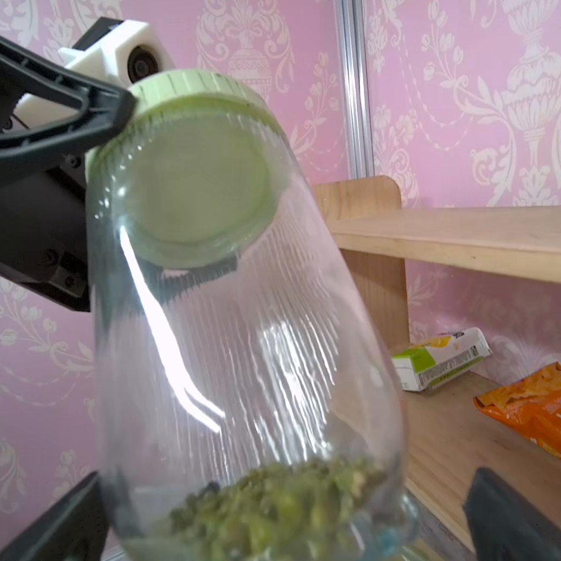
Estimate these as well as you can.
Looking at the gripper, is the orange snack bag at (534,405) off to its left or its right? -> Right
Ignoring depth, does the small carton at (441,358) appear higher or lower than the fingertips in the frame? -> Higher
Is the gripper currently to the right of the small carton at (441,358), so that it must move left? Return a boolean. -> False
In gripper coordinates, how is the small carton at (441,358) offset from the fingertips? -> 20 cm to the right, 21 cm down, 32 cm forward
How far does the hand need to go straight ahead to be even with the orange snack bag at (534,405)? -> 21 cm
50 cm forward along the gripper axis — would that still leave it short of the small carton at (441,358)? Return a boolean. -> False
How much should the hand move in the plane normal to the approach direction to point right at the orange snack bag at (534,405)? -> 24 cm to the right, 17 cm down
